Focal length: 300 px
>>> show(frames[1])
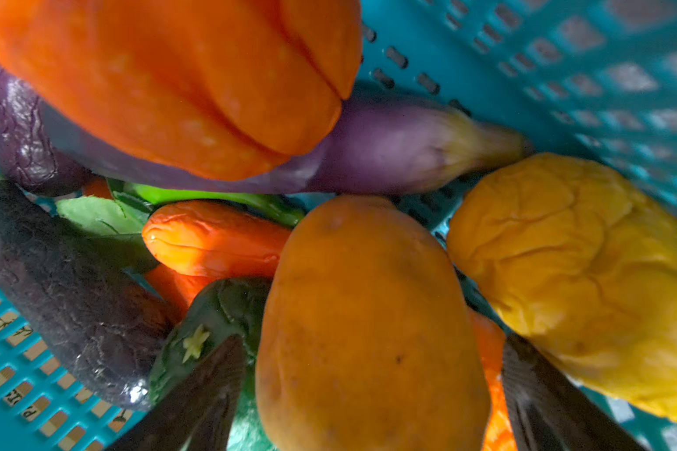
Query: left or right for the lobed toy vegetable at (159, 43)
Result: left
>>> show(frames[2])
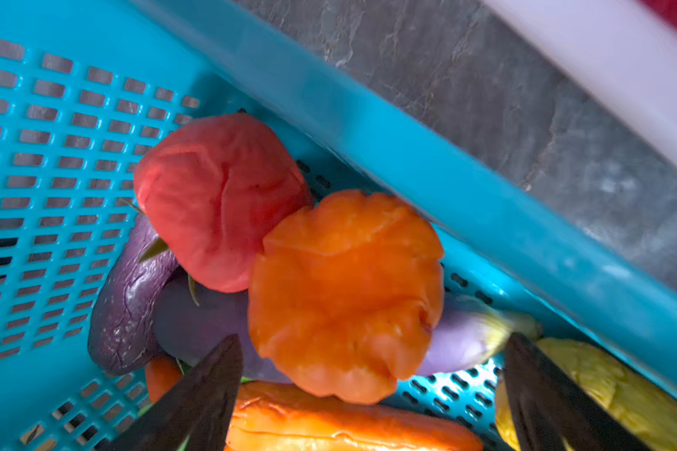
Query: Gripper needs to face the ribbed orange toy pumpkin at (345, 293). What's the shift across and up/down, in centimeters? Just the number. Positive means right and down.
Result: [-0.6, -1.9]
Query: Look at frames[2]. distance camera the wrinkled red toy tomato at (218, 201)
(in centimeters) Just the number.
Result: 10.9
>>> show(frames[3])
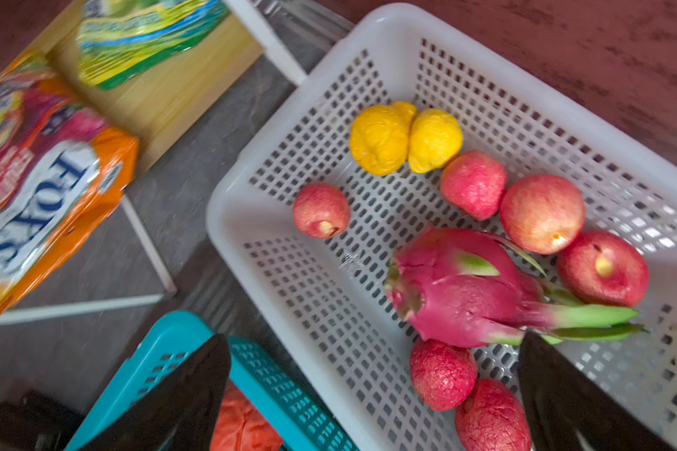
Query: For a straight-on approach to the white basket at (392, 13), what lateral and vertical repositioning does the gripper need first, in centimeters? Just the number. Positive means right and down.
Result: [2.3, -9.6]
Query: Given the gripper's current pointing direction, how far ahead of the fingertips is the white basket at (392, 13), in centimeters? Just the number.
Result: 24.1
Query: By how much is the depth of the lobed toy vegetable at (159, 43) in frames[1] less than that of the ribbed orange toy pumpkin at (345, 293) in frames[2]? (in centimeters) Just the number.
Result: 4.9
